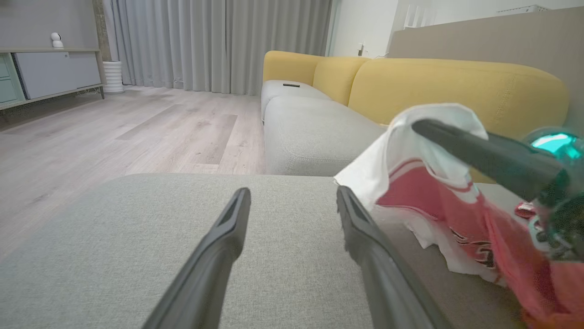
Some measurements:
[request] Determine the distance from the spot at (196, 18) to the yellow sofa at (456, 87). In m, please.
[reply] roughly 3.48 m
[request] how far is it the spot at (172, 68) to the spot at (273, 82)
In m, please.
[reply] roughly 1.92 m
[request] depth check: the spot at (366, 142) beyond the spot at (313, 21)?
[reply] no
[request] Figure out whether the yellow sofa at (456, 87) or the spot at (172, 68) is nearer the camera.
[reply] the yellow sofa at (456, 87)
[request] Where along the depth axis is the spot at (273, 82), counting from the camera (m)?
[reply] roughly 2.33 m
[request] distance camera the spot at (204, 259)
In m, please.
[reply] roughly 0.07 m
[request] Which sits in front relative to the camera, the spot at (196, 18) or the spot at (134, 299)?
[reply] the spot at (134, 299)
